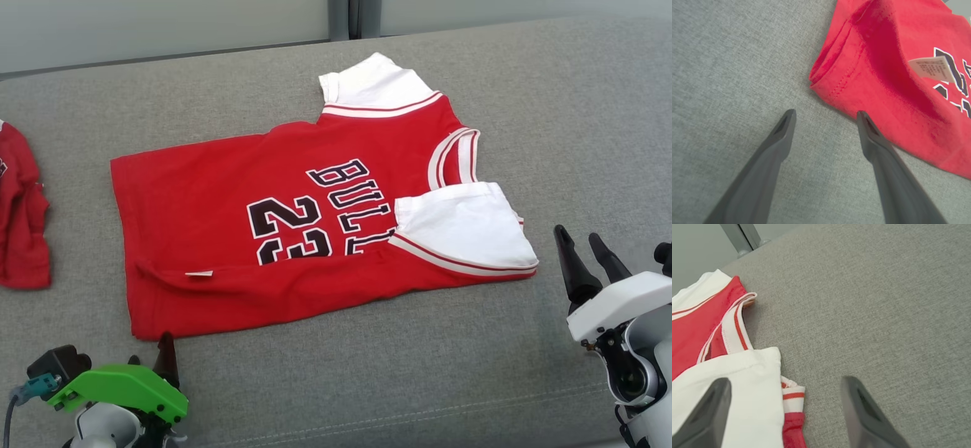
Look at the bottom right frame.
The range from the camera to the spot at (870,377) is 19.2 cm.
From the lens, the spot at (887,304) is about 23.0 cm away.
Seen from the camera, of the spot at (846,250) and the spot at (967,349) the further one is the spot at (846,250).
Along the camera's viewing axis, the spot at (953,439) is 15.5 cm out.
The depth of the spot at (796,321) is 25.1 cm.
